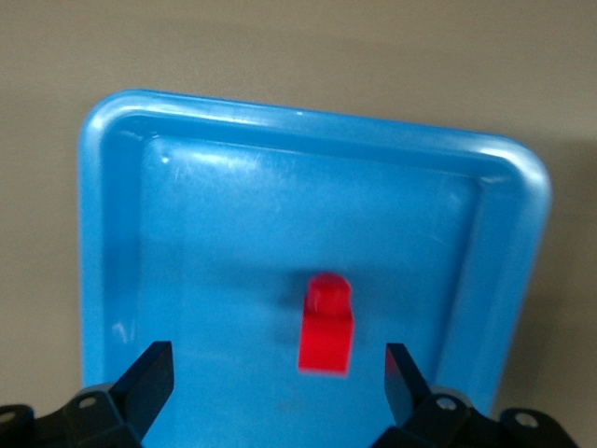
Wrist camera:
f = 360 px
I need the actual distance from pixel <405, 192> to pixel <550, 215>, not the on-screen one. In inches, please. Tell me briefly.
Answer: Straight-line distance, pixel <405, 192> to pixel <550, 215>: 3.7 inches.
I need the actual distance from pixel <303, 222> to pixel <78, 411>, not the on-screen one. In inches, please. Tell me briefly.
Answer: Straight-line distance, pixel <303, 222> to pixel <78, 411>: 6.2 inches.
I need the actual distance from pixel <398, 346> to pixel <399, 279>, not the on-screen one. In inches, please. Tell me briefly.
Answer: Straight-line distance, pixel <398, 346> to pixel <399, 279>: 3.9 inches.
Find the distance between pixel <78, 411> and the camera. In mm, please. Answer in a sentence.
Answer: The camera sees pixel <78, 411> at a depth of 101 millimetres.
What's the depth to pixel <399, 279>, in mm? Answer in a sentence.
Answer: Pixel <399, 279> sits 239 millimetres from the camera.
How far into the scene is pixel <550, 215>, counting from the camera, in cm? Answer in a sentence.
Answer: Relative to the camera, pixel <550, 215> sits at a depth of 22.7 centimetres.
